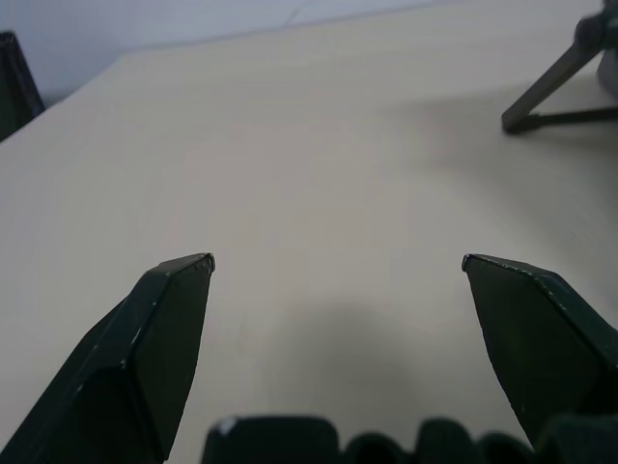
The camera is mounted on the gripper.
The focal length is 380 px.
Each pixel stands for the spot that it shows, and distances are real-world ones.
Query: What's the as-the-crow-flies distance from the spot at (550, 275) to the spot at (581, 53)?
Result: 6.2 in or so.
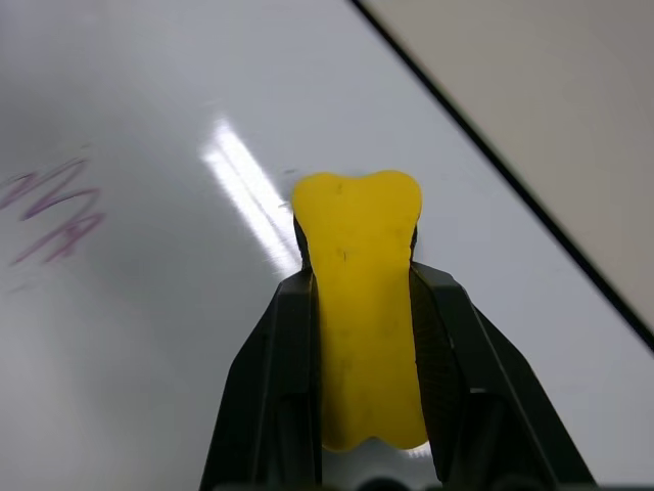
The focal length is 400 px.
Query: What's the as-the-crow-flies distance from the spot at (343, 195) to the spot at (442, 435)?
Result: 2.3 in or so.
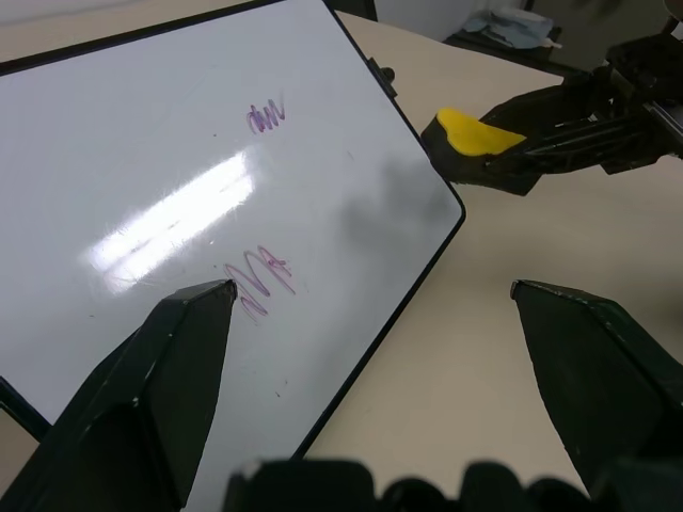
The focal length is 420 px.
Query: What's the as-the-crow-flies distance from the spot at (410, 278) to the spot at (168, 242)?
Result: 5.6 in or so.
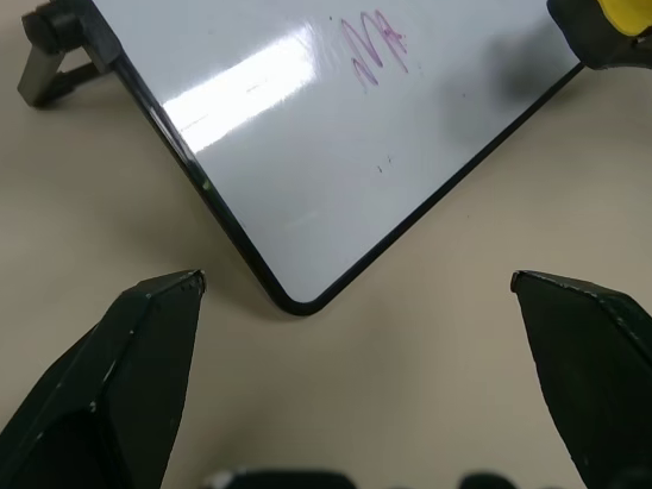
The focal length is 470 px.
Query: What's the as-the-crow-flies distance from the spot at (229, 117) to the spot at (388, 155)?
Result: 2.4 in or so.
